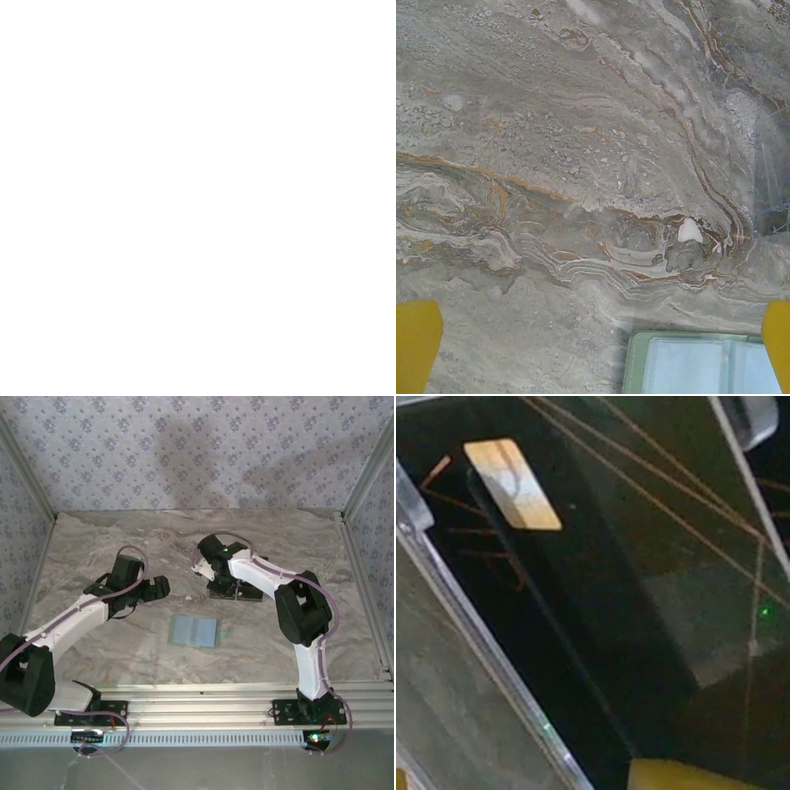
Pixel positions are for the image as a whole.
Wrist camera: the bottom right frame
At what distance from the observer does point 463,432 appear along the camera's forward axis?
0.072m

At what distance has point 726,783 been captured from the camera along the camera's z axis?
0.285 feet

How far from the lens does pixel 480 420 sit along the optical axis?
0.070m

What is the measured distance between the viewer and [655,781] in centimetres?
8.7

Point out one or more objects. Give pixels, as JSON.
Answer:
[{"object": "end card", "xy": [402, 647]}]
